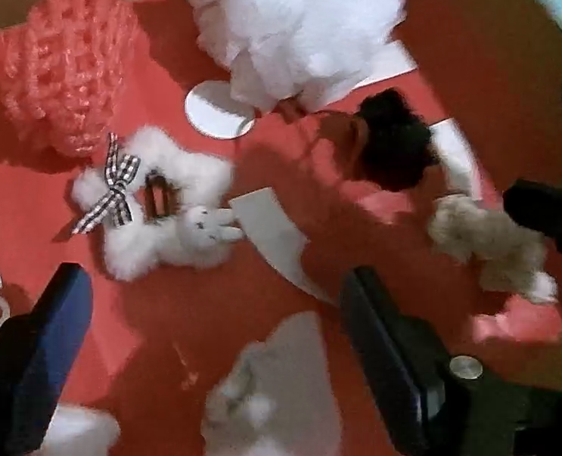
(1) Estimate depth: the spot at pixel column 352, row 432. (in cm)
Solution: 17.3
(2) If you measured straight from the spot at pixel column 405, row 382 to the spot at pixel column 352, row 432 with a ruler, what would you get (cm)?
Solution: 10.5
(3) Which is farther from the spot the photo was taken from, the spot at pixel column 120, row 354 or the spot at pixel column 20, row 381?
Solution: spot at pixel column 120, row 354
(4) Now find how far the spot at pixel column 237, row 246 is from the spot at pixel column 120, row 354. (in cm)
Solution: 6.2
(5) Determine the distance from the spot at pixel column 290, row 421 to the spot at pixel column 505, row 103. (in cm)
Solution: 19.4
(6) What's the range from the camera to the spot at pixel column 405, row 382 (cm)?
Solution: 8.2
